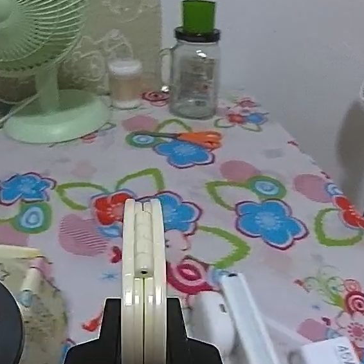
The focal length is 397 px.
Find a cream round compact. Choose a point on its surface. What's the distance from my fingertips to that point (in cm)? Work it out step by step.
Where the fingertips would meet: pixel (142, 320), depth ≈ 12.9 cm
Cream round compact: pixel (141, 304), depth ≈ 8.8 cm
Forward = object depth − fingertip depth = 8.8 − 12.9 = -4.1 cm
Right of the fingertips ≈ -0.1 cm
Down from the fingertips ≈ -1.5 cm
Total distance = √(forward² + right² + down²) = √((-4.1)² + (-0.1)² + (-1.5)²) = 4.4 cm
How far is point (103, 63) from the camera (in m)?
0.682
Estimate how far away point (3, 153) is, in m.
0.542
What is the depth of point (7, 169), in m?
0.509
